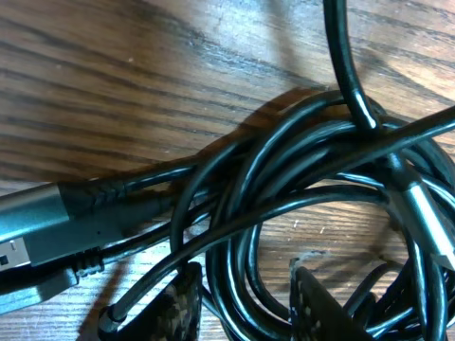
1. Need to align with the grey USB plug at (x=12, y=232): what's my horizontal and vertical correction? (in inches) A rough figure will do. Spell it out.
two inches to the left; one inch up
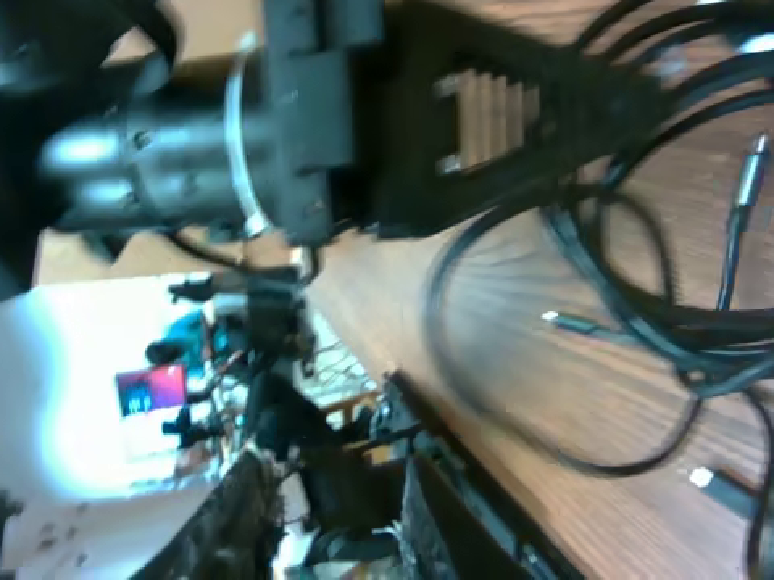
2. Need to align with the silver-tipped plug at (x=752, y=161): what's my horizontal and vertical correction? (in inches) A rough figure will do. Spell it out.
seven inches to the right; one inch up
